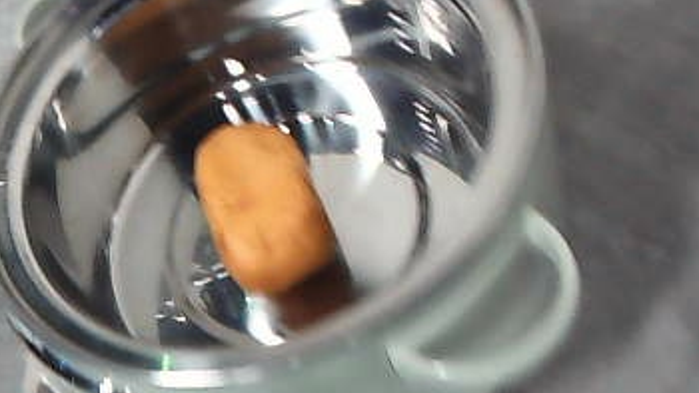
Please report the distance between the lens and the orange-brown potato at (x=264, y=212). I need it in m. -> 0.382
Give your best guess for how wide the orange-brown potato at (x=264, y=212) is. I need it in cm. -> 4.7
